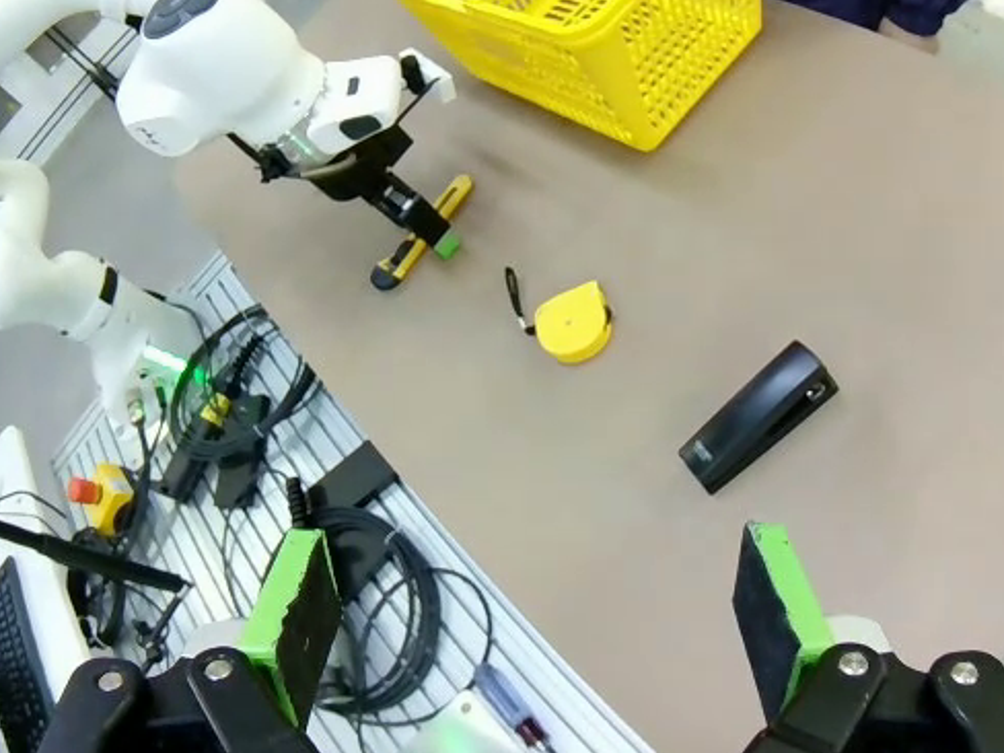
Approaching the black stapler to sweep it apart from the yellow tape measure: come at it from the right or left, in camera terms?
Left
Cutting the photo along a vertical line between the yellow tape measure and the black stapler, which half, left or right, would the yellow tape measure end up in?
Left
